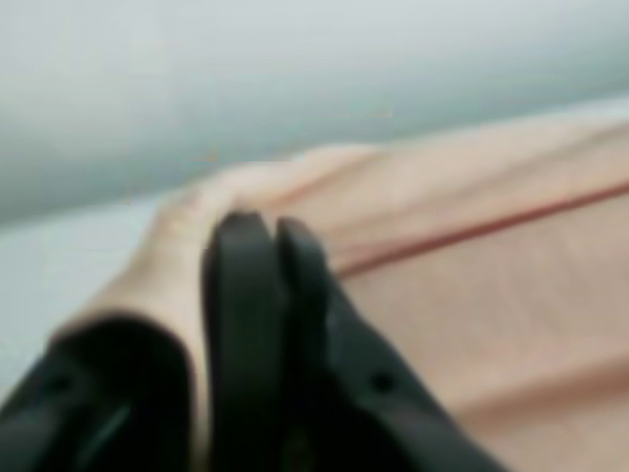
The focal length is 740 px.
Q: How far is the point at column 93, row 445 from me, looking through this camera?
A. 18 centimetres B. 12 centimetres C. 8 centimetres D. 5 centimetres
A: C
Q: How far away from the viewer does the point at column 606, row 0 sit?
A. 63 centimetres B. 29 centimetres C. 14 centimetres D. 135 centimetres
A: A
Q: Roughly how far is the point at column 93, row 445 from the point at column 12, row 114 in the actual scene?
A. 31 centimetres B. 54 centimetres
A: B
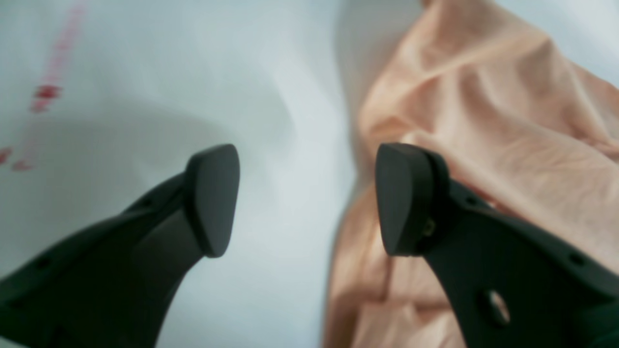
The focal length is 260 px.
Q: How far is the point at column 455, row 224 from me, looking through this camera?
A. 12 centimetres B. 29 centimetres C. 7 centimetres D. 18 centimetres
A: C
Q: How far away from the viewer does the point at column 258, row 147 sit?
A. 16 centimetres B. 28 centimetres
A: A
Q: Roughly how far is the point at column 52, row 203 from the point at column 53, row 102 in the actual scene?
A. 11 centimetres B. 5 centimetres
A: B
